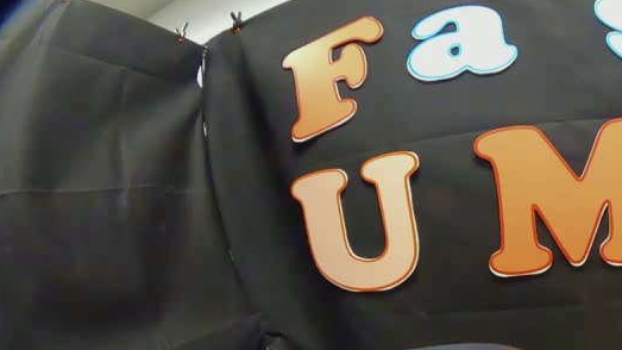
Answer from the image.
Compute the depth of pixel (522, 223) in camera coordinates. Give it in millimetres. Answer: Pixel (522, 223) sits about 584 mm away.
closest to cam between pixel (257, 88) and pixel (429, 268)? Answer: That's pixel (429, 268).
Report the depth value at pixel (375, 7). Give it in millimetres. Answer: It's about 928 mm away.
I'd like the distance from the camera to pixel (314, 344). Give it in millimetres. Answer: Maybe 943 mm.
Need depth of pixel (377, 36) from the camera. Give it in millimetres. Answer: Approximately 897 mm.
